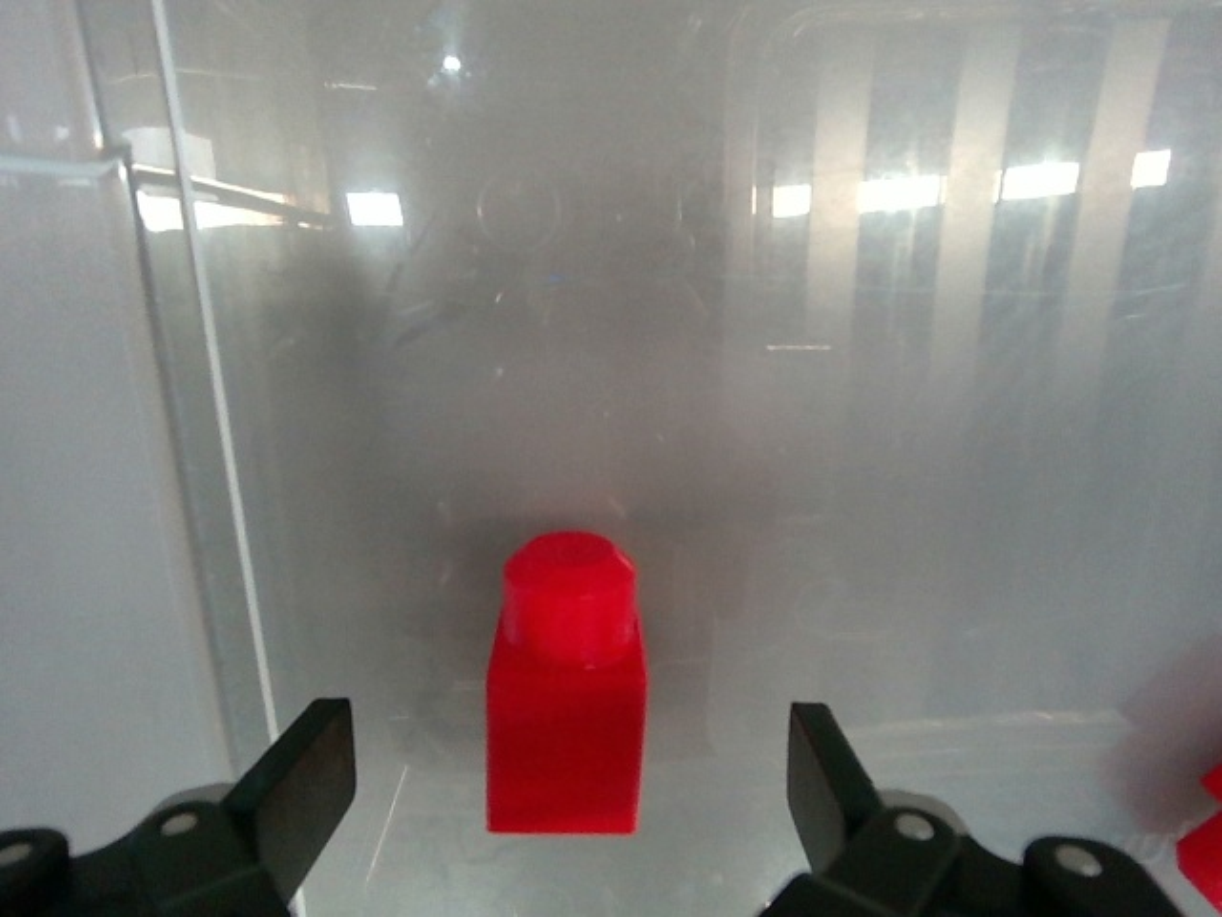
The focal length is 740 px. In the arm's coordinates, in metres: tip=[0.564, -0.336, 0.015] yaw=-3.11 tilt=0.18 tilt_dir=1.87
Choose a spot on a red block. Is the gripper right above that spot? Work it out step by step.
Red block: at (566, 669)
Going straight down, the gripper lands at: (570, 746)
Offset right in the picture ≈ 0.000 m
Offset up in the picture ≈ 0.028 m
Picture right, in the arm's axes = (cos(yaw), sin(yaw)) = (cos(-3.11), sin(-3.11)) = (-1.000, -0.032)
Picture up, in the arm's axes = (-sin(yaw), cos(yaw)) = (0.032, -1.000)
Move = offset right * picture right + offset up * picture up = 0.000 * (-1.000, -0.032) + 0.028 * (0.032, -1.000) = (0.001, -0.028) m
Goal = tip + move = (0.564, -0.336) + (0.001, -0.028) = (0.565, -0.364) m
Length of the move = sqrt(0.001^2 + (-0.028)^2) = 0.028 m
Lined up (within 0.02 m)? 0.028 >= 0.02, so no
